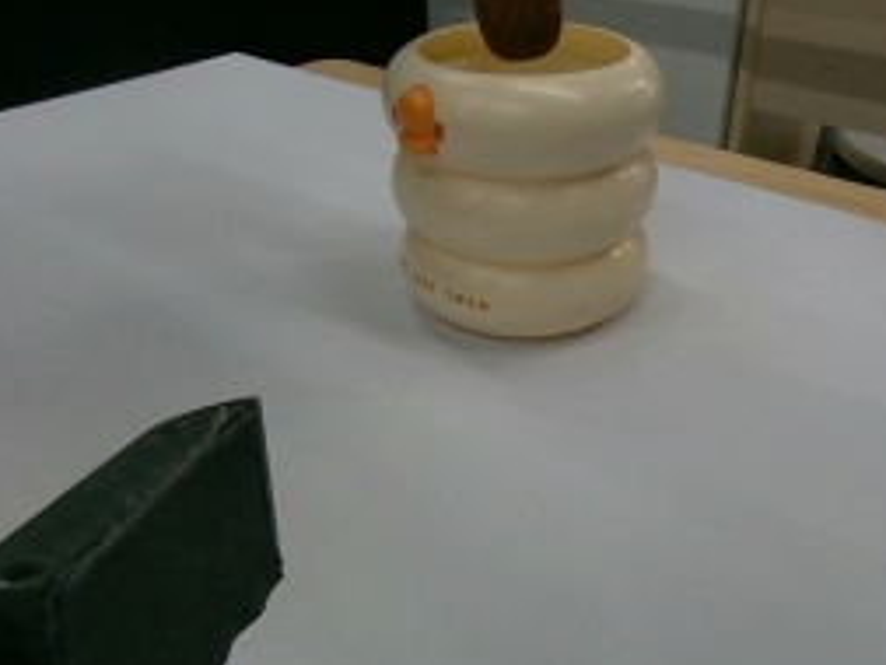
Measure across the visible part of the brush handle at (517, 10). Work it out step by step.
Real span ≈ 2.9 cm
Endpoints: (478, 10), (562, 10)
Apparent span = 562 − 478 = 84 px
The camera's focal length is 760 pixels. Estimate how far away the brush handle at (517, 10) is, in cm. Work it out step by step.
Depth = focal length × real span / apparent span = 760 × 2.9 / 84 = 26.2 cm
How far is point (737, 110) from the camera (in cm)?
144.4
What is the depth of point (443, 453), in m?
0.248
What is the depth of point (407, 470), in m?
0.241
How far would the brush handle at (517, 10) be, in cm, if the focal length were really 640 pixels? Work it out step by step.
Depth = focal length × real span / apparent span = 640 × 2.9 / 84 = 22.1 cm
